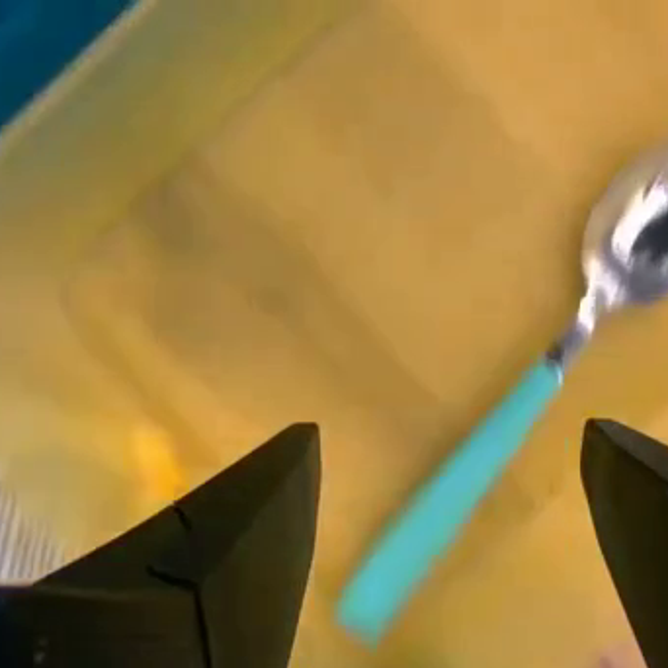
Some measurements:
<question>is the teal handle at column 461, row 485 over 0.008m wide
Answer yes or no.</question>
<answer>yes</answer>
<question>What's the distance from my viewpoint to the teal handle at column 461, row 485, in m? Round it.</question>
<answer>0.21m from the camera.</answer>
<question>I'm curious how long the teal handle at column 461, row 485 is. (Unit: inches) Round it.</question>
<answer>My estimate is 4in.</answer>
